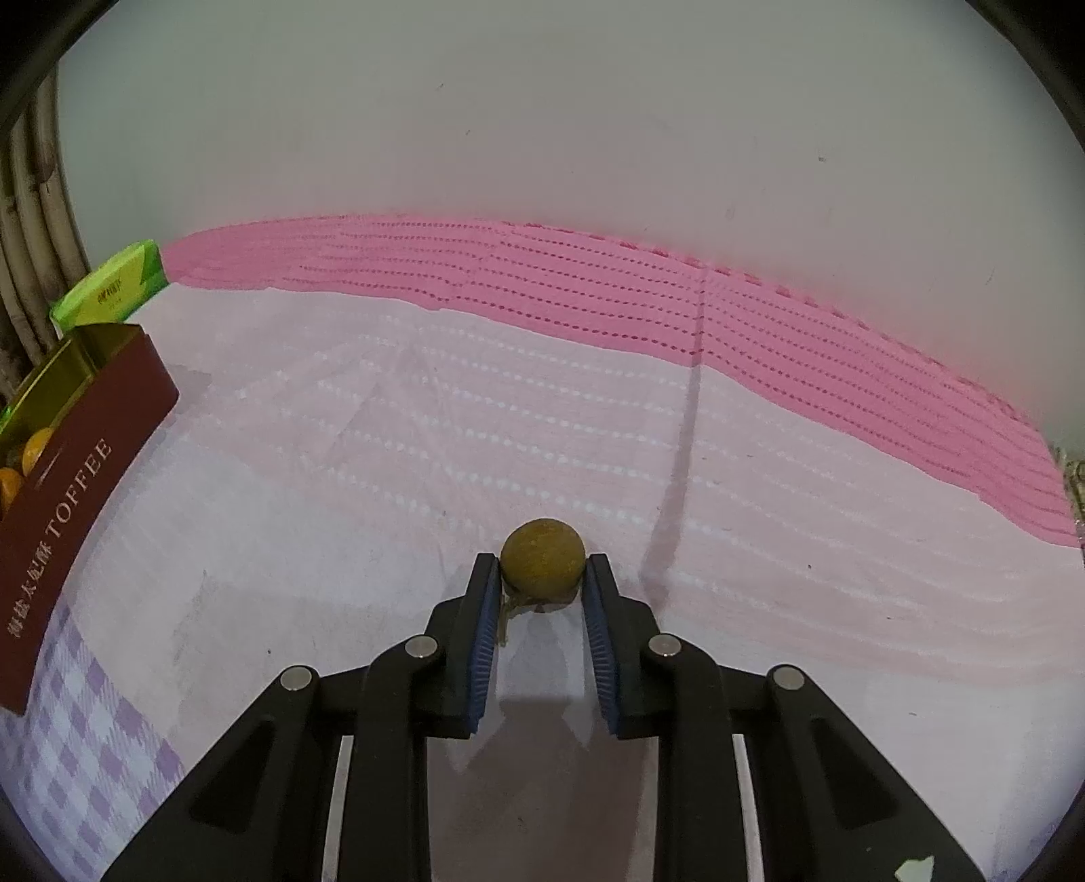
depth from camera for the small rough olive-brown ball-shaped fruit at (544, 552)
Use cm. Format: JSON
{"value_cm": 11.2}
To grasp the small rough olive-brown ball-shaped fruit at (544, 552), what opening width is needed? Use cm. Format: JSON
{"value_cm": 2.3}
